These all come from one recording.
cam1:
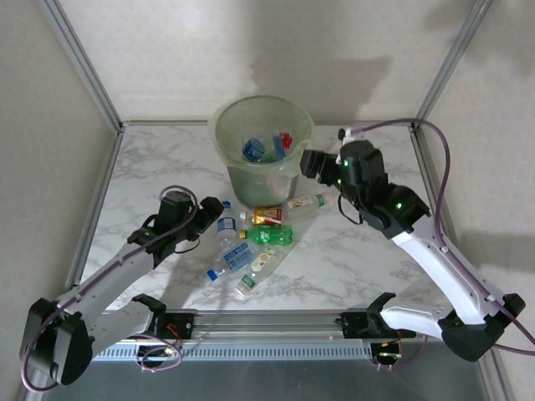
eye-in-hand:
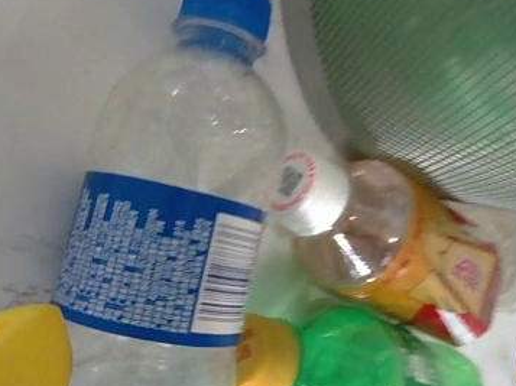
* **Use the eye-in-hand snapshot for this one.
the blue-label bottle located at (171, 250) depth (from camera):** 150 mm.
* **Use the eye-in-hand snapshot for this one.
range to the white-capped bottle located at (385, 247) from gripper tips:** 128 mm.
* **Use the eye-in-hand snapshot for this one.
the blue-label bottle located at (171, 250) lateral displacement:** 33 mm to the left.
